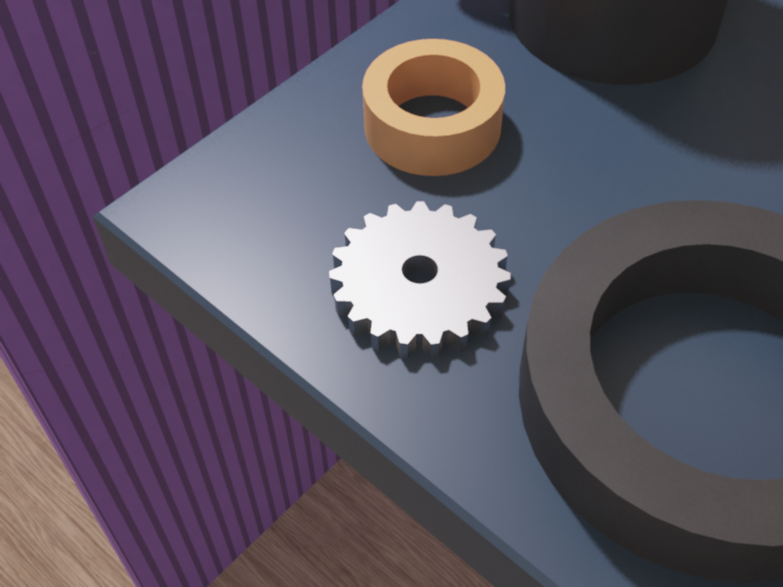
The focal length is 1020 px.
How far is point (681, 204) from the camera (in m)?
0.308
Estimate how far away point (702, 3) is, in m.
0.354
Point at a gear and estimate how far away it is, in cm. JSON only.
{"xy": [419, 306], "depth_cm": 30.6}
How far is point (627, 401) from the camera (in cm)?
29.5
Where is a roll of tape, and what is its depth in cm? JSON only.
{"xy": [433, 77], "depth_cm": 36.7}
